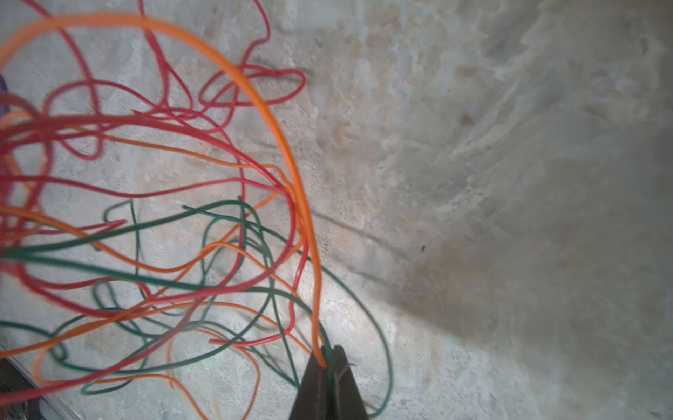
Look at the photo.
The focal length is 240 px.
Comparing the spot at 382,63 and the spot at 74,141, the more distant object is the spot at 74,141.
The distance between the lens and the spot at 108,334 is 0.227 m.
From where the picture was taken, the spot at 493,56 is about 0.096 m away.
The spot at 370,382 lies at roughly 0.135 m from the camera.
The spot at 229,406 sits 0.179 m from the camera.
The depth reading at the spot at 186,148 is 0.161 m.
